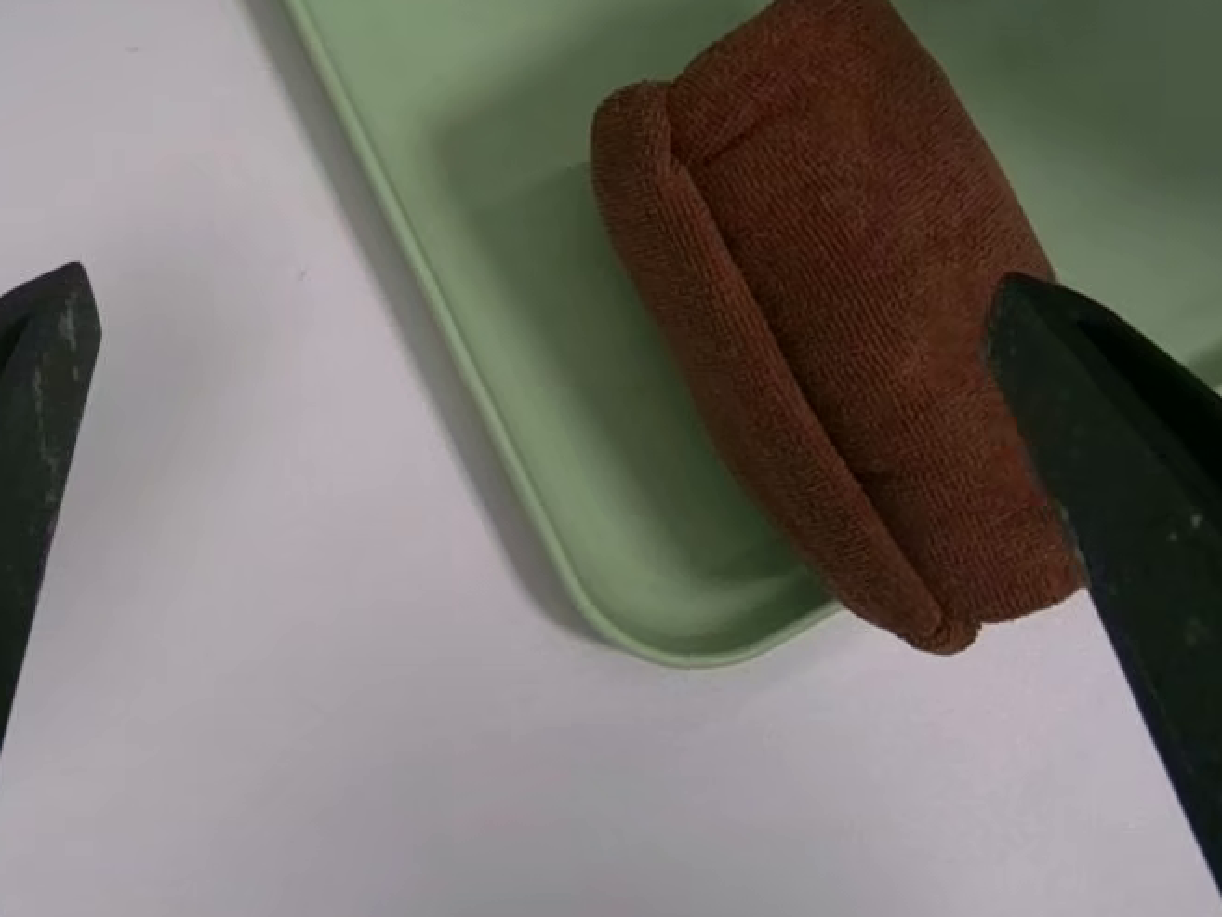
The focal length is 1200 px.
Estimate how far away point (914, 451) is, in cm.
21.9
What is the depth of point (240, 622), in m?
0.260
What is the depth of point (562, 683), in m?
0.269
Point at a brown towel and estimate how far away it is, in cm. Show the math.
Pixel: (843, 289)
Opposite edges: (720, 40), (1016, 616)
Span in pixels = sqrt((1016 - 720)^2 + (616 - 40)^2) = 648 px
Actual span ≈ 12.0 cm
Distance = focal length * actual span / span in pixels = 1200 * 12.0 / 648 = 22.2 cm
